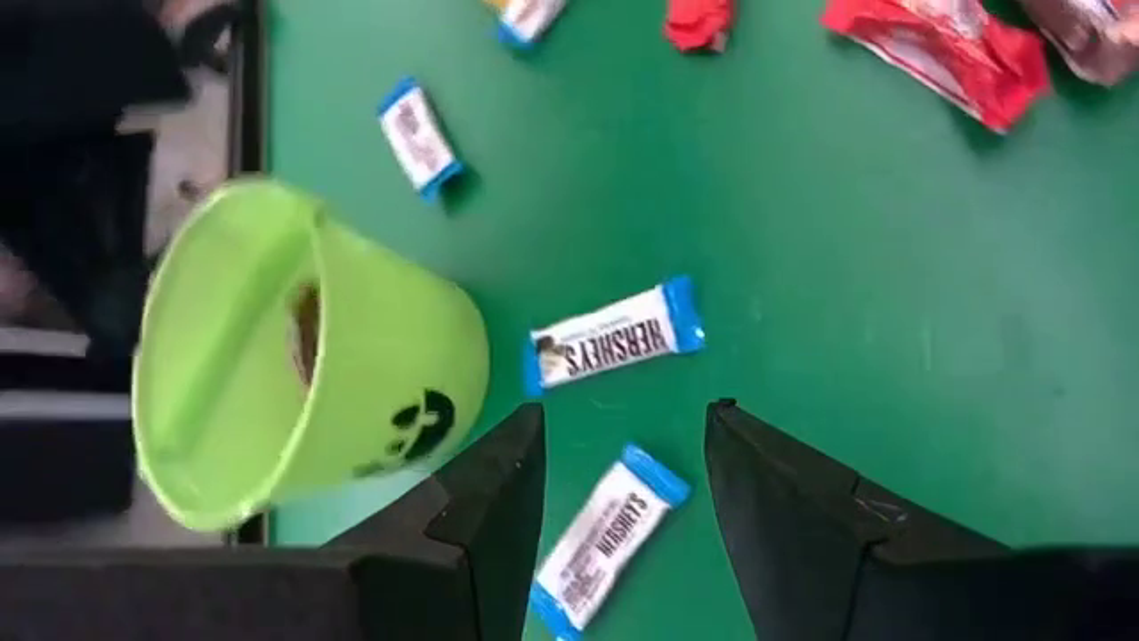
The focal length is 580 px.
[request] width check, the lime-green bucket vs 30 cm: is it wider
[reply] No.
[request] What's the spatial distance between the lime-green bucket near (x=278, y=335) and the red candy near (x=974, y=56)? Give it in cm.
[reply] About 34.7 cm apart.
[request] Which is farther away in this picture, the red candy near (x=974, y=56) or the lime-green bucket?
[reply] The lime-green bucket is the more distant one.
